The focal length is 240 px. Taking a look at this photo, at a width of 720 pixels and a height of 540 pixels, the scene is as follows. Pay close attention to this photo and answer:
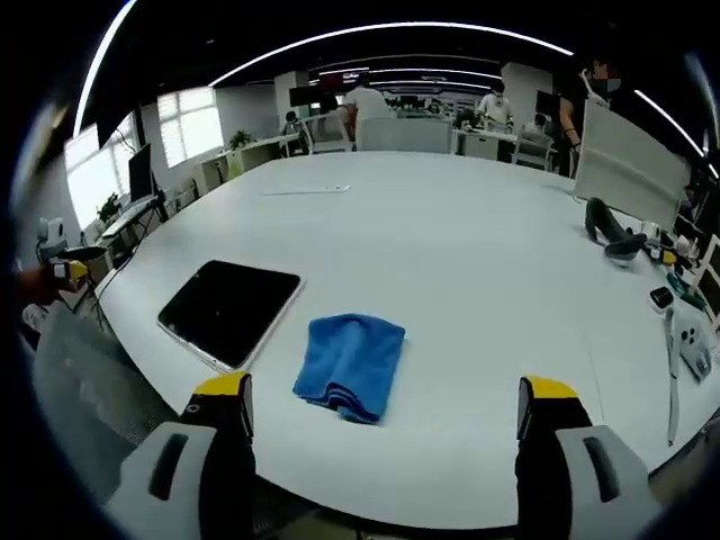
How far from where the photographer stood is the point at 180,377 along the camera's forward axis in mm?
184

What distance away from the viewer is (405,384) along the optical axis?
19.0 cm

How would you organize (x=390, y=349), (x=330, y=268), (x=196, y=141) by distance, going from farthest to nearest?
(x=196, y=141), (x=330, y=268), (x=390, y=349)

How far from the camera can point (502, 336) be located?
21.6cm

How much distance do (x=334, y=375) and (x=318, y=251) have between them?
225mm

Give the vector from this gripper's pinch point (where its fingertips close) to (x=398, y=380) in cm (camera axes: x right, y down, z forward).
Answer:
(1.2, 3.9, 6.5)

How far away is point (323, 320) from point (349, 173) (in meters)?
0.598

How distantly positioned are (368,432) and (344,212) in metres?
0.402

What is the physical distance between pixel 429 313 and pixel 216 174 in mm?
5172

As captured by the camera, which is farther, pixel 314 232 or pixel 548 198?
pixel 548 198

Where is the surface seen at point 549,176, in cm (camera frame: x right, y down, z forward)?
(78.4, -43.2, 76.3)

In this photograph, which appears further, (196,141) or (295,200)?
(196,141)

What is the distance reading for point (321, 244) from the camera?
374 millimetres

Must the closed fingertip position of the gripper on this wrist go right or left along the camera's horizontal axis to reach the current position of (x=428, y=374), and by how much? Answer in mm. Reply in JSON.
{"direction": "right", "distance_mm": 39}

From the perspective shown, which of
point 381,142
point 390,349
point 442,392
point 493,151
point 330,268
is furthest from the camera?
point 493,151

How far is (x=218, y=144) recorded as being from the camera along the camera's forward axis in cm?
361.5

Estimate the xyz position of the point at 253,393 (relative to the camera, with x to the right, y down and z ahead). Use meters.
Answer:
(-0.111, 0.112, 0.182)

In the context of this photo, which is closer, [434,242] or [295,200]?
[434,242]

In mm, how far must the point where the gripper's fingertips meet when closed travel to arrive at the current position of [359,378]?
60

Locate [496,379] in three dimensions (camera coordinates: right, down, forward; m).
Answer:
(0.115, 0.098, 0.181)

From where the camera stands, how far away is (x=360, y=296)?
0.910ft

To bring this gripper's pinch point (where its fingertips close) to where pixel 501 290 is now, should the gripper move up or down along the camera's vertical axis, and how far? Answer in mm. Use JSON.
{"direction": "up", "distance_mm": 34}

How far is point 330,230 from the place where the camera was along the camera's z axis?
0.411m

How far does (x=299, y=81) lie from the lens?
3.953 metres

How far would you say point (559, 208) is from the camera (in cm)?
48.1

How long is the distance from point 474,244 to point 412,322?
190mm

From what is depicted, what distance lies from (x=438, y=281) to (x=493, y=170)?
0.694m
